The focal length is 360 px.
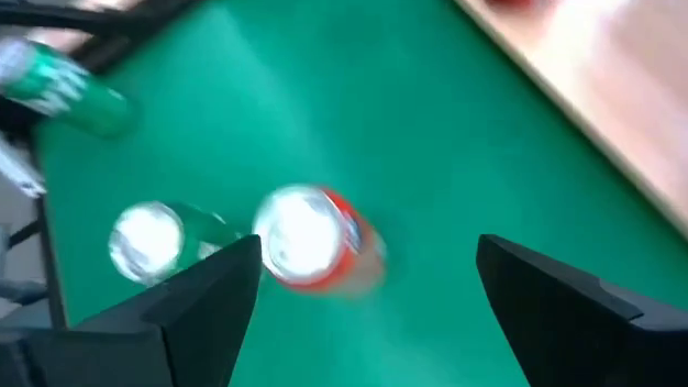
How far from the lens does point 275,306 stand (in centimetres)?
32.6

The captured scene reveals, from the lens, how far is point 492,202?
0.297 metres

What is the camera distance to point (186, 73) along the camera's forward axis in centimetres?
44.8

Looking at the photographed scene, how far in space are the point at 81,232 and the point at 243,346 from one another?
25.8 cm

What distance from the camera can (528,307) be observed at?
0.278 feet

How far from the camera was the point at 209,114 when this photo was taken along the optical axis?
16.37 inches

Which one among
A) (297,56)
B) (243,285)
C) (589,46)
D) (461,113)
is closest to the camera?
(243,285)

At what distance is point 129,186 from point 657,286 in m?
0.510

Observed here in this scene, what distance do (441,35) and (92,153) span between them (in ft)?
1.458

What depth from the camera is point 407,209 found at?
317 millimetres

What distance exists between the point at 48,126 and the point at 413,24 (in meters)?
0.510

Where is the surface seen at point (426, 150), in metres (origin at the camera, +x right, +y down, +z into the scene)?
(0.076, -0.040, 0.327)

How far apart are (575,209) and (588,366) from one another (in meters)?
0.251

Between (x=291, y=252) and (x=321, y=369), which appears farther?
(x=321, y=369)

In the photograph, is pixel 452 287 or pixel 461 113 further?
pixel 461 113

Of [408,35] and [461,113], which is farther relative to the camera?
[408,35]

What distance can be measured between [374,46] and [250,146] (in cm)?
17.0

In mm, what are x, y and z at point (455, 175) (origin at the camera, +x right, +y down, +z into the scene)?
(97, -16, 313)

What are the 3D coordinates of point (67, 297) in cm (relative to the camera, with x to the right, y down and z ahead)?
(-31.1, 11.7, 39.9)

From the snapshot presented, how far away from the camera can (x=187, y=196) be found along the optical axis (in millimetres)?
391

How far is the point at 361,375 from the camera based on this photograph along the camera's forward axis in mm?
288

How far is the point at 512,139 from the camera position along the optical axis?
30.8 cm

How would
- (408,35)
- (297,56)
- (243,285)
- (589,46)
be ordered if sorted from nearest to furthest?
(243,285)
(589,46)
(408,35)
(297,56)
